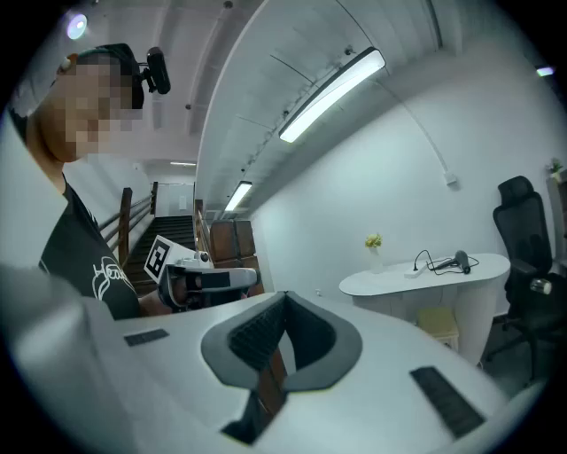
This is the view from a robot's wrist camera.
Q1. does the spot at pixel (203, 238) sit closer to the lens than the spot at pixel (309, 144) does
(Y/N)
A1. N

Q2. At which pixel can you see the desk, and how far away, in feet?
A2. (390, 285), 2 ft

